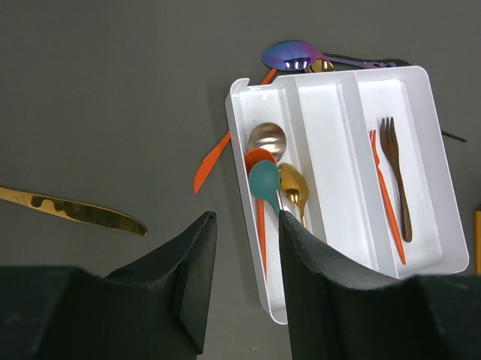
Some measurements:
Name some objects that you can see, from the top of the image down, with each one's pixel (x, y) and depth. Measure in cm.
- purple iridescent spoon: [288, 55]; 37.5 cm
- gold spoon: [321, 65]; 37.4 cm
- white cutlery tray: [325, 118]; 37.5 cm
- silver spoon: [270, 136]; 32.8 cm
- brown fork: [389, 144]; 39.0 cm
- orange spoon: [254, 156]; 32.4 cm
- orange spoon: [208, 163]; 34.0 cm
- teal spoon: [264, 177]; 31.9 cm
- gold spoon: [294, 186]; 34.4 cm
- orange fork: [388, 205]; 37.5 cm
- gold knife: [77, 211]; 30.4 cm

